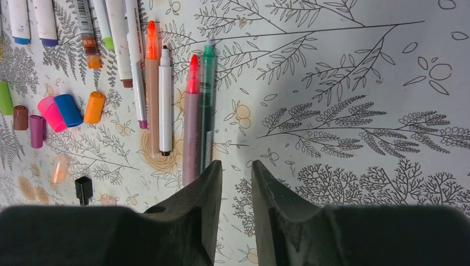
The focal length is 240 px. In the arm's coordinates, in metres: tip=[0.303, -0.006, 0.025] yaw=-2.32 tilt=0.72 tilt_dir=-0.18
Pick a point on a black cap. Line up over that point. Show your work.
Black cap: at (83, 188)
Spot straight below the gripper: (250, 153)
Offset right in the image ≈ -0.196 m
Offset up in the image ≈ -0.069 m
Image right, in the arm's axes = (cos(yaw), sin(yaw)) = (cos(-2.32), sin(-2.32)) = (-0.681, -0.732)
Image up, in the arm's axes = (-sin(yaw), cos(yaw)) = (0.732, -0.681)
Move = offset right · image right + offset up · image up = -0.196 · (-0.681, -0.732) + (-0.069) · (0.732, -0.681) = (0.083, 0.190) m
Target = tip + move = (0.303, -0.006) + (0.083, 0.190) = (0.386, 0.184) m
Length of the move = √(0.083² + 0.190²) = 0.207 m
Lined up already (within 0.02 m)? 0.207 ≥ 0.02, so no
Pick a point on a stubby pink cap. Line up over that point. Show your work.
Stubby pink cap: at (47, 108)
Spot straight below the gripper: (250, 153)
Offset right in the image ≈ -0.217 m
Offset up in the image ≈ 0.021 m
Image right, in the arm's axes = (cos(yaw), sin(yaw)) = (cos(-2.32), sin(-2.32)) = (-0.681, -0.732)
Image up, in the arm's axes = (-sin(yaw), cos(yaw)) = (0.732, -0.681)
Move = offset right · image right + offset up · image up = -0.217 · (-0.681, -0.732) + 0.021 · (0.732, -0.681) = (0.163, 0.145) m
Target = tip + move = (0.303, -0.006) + (0.163, 0.145) = (0.466, 0.139) m
Length of the move = √(0.163² + 0.145²) = 0.218 m
Lined up already (within 0.02 m)? 0.218 ≥ 0.02, so no
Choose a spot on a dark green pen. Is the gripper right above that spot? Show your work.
Dark green pen: at (206, 101)
Spot straight below the gripper: (250, 153)
Offset right in the image ≈ -0.031 m
Offset up in the image ≈ 0.036 m
Image right, in the arm's axes = (cos(yaw), sin(yaw)) = (cos(-2.32), sin(-2.32)) = (-0.681, -0.732)
Image up, in the arm's axes = (-sin(yaw), cos(yaw)) = (0.732, -0.681)
Move = offset right · image right + offset up · image up = -0.031 · (-0.681, -0.732) + 0.036 · (0.732, -0.681) = (0.047, -0.002) m
Target = tip + move = (0.303, -0.006) + (0.047, -0.002) = (0.350, -0.008) m
Length of the move = √(0.047² + (-0.002)²) = 0.047 m
Lined up (within 0.02 m)? 0.047 ≥ 0.02, so no
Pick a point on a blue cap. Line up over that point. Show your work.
Blue cap: at (64, 101)
Spot straight below the gripper: (250, 153)
Offset right in the image ≈ -0.192 m
Offset up in the image ≈ 0.029 m
Image right, in the arm's axes = (cos(yaw), sin(yaw)) = (cos(-2.32), sin(-2.32)) = (-0.681, -0.732)
Image up, in the arm's axes = (-sin(yaw), cos(yaw)) = (0.732, -0.681)
Move = offset right · image right + offset up · image up = -0.192 · (-0.681, -0.732) + 0.029 · (0.732, -0.681) = (0.152, 0.121) m
Target = tip + move = (0.303, -0.006) + (0.152, 0.121) = (0.455, 0.115) m
Length of the move = √(0.152² + 0.121²) = 0.194 m
Lined up already (within 0.02 m)? 0.194 ≥ 0.02, so no
